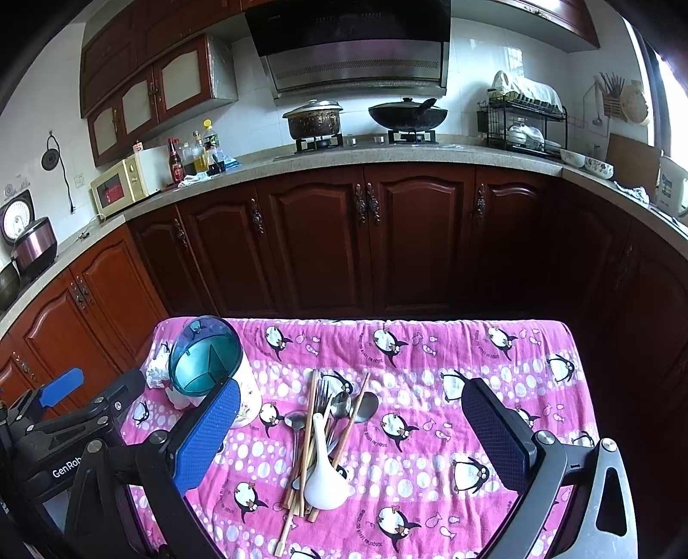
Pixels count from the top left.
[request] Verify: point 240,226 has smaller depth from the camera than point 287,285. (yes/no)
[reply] Yes
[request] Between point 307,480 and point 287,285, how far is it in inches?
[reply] 37.3 inches
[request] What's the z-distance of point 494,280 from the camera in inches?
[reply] 40.5 inches
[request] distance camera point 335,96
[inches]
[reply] 42.1 inches
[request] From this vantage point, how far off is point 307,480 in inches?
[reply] 11.2 inches
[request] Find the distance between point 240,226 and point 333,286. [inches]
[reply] 18.5 inches
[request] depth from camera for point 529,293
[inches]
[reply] 41.1 inches
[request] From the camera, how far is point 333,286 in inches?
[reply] 44.8 inches
